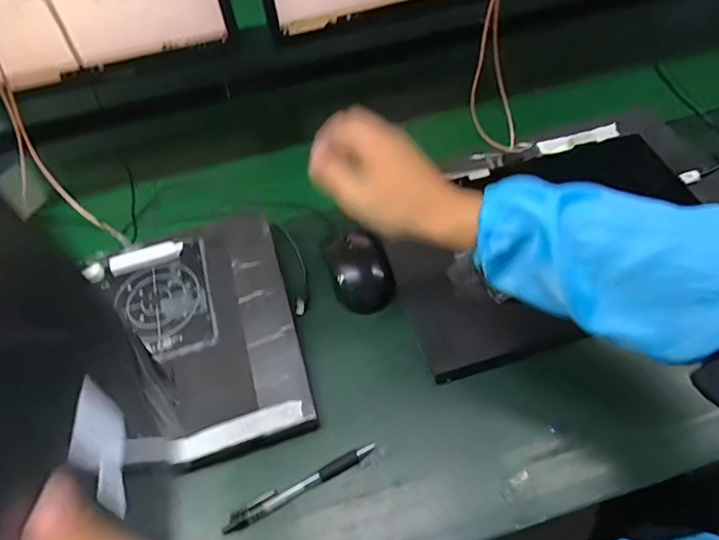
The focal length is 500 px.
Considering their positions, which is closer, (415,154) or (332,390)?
(415,154)

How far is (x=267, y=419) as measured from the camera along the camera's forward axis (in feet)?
1.46

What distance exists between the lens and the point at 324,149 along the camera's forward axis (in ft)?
1.38

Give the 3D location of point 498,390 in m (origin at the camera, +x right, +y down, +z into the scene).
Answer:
(0.132, 0.115, 0.475)

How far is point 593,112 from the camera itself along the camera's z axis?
30.53 inches

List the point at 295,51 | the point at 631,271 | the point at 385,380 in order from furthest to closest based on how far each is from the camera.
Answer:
1. the point at 295,51
2. the point at 385,380
3. the point at 631,271

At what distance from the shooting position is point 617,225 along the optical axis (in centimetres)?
36.2

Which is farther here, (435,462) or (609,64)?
(609,64)

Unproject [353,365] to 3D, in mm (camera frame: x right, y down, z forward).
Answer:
(-6, 95, 491)

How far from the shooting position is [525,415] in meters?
0.46

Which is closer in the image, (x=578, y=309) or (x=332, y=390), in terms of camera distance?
(x=578, y=309)

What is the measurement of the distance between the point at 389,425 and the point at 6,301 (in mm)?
384

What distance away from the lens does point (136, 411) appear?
1.443 feet

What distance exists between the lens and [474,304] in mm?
491

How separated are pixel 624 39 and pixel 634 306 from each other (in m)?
0.99

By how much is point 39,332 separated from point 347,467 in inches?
13.01

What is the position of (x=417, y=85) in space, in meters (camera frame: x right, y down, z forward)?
(0.102, -0.323, 0.871)

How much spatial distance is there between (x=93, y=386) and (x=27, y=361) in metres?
0.28

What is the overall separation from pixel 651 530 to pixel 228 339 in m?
0.57

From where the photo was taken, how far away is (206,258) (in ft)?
1.78

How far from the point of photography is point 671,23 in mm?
930

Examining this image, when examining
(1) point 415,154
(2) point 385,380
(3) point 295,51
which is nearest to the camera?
(1) point 415,154

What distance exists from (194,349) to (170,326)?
1.54 inches
